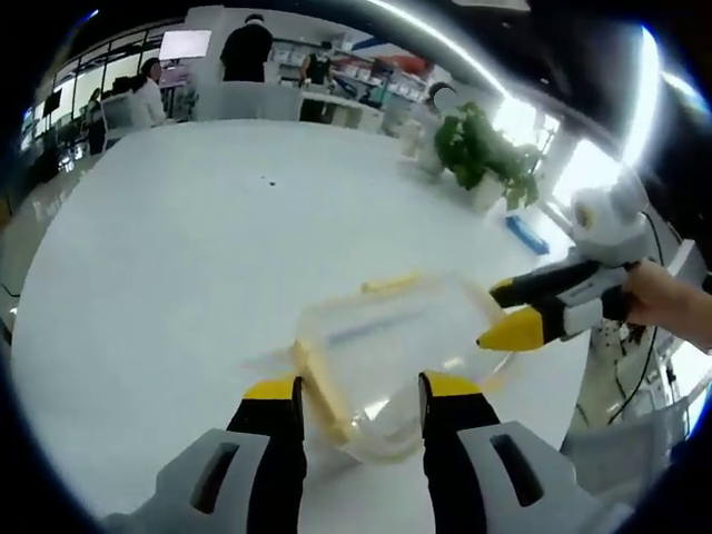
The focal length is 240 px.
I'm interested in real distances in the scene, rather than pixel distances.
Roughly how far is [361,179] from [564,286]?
1.441 feet

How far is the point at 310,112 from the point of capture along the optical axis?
8.967 feet

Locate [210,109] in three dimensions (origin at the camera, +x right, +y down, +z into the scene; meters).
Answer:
(-0.558, -0.577, 0.583)

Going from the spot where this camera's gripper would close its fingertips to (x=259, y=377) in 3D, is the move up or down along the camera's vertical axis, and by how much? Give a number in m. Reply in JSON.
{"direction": "down", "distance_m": 0.037}

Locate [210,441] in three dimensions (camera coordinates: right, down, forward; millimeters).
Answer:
(-47, 54, 46)

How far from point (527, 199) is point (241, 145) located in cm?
86.4

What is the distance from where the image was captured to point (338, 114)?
9.070ft

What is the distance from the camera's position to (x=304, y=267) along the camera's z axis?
0.852ft

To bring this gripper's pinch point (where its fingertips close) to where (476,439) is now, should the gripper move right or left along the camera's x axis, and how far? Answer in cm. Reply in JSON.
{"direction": "right", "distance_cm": 3.5}

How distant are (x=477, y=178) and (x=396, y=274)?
0.46 meters

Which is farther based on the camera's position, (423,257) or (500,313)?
(423,257)

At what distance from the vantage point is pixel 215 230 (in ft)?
0.83

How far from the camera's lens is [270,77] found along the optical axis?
178.8 cm

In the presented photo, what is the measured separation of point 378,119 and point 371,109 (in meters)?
0.17

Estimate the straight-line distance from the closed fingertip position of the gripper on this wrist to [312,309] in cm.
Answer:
10.9

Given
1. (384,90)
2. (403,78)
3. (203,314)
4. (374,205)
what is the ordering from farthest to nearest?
1. (403,78)
2. (384,90)
3. (374,205)
4. (203,314)

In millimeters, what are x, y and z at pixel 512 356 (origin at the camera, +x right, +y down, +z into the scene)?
(202, 121, 257)

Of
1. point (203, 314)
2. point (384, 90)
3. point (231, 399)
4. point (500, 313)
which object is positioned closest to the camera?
point (231, 399)

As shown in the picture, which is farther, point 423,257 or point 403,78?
point 403,78

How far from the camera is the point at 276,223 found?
0.983 feet

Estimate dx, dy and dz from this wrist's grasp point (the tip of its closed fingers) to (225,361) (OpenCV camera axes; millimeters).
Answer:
(-110, 26, 33)

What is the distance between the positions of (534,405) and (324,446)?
10.39 inches

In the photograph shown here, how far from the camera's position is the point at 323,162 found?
0.51 metres

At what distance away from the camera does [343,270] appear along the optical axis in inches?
10.87

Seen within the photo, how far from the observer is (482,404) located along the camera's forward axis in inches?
2.65

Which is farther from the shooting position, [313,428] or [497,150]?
[497,150]

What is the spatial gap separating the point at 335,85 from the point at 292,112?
3.78m
